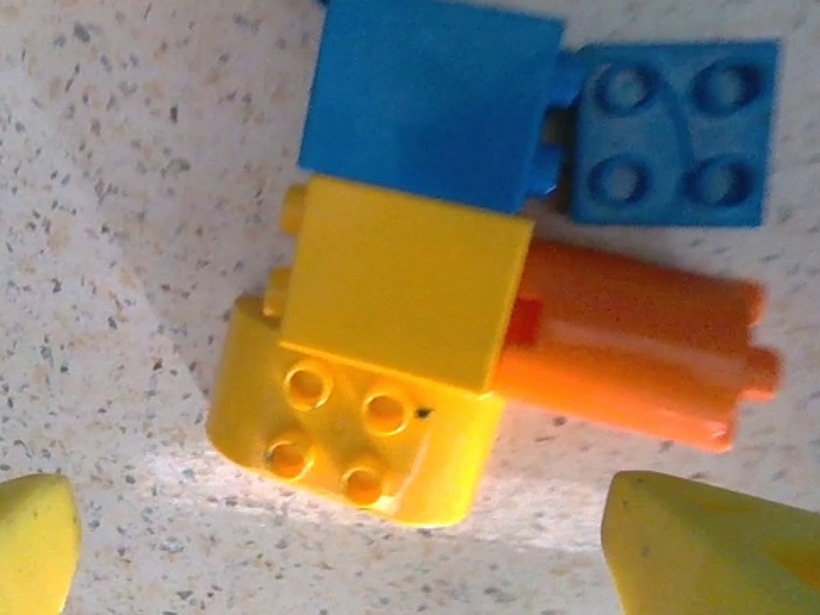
From the camera's view, is it untrue that the orange brick @ (x=634, y=349) is not to the right of the rounded yellow brick @ (x=353, y=442)?
yes
If the square yellow brick @ (x=404, y=281) were stacked directly on top of the orange brick @ (x=634, y=349), which way would the square yellow brick @ (x=404, y=281) have to shift sideways in the image: right or left?
right
